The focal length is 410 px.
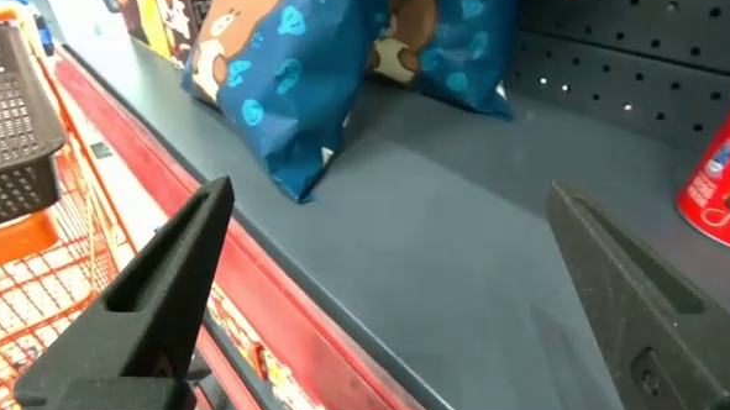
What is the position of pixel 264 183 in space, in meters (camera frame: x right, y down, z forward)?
(-0.067, -0.015, 0.270)

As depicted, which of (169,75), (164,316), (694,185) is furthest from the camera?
(169,75)

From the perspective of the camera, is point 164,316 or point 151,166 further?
point 151,166

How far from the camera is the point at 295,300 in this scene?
0.208 meters

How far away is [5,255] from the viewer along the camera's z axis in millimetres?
459

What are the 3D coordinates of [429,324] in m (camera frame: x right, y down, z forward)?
(0.030, 0.055, 0.186)

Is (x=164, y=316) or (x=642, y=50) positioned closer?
(x=164, y=316)

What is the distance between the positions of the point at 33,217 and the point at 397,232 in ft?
1.532

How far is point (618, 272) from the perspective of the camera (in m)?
0.088

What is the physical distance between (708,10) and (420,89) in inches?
8.62

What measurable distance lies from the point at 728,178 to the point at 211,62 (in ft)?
1.114

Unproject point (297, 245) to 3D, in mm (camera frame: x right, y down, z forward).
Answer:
(-38, 22, 226)

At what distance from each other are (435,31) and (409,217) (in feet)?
0.676

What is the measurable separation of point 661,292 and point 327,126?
0.239 metres

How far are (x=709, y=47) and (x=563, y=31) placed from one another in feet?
0.349

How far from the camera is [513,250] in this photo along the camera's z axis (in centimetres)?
21.7

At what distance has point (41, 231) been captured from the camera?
1.545 feet

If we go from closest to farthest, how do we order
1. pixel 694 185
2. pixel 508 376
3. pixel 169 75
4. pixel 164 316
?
pixel 164 316 < pixel 508 376 < pixel 694 185 < pixel 169 75

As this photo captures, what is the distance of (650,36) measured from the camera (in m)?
0.310

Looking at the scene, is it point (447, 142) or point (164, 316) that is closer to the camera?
point (164, 316)

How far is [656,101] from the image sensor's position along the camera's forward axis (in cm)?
32.4

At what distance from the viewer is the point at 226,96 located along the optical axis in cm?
28.4

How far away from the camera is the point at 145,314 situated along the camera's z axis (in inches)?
2.92
